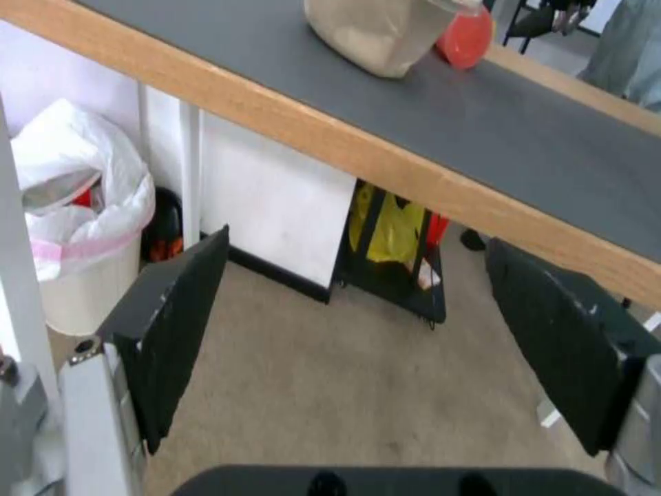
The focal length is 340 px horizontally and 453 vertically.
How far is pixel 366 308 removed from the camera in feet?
4.15

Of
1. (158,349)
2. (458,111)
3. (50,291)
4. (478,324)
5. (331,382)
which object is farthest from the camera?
(478,324)

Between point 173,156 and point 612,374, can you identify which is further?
point 173,156

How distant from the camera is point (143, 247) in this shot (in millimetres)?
1120

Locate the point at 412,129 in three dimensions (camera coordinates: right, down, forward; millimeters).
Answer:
(60, -66, 242)

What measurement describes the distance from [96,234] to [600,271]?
857mm

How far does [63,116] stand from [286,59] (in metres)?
0.80

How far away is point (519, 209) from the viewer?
8.50 inches

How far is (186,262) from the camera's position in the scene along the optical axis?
4.08 inches

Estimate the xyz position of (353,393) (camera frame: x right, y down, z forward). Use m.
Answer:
(0.076, 0.326, 1.036)

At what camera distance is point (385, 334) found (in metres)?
1.21

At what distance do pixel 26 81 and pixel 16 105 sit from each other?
0.06 metres

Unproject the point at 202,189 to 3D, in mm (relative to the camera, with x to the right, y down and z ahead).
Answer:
(-423, -154, 1129)

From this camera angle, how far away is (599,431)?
0.263ft

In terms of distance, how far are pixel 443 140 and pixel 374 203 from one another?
955mm

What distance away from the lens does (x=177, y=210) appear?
1115 mm

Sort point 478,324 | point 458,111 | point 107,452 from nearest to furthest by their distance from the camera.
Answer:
point 107,452 → point 458,111 → point 478,324

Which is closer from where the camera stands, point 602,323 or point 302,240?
point 602,323

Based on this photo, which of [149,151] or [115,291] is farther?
[149,151]

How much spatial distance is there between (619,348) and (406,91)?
0.25m

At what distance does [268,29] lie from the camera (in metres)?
0.29

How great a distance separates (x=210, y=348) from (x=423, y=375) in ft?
2.28

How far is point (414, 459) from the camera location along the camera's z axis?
37.31 inches
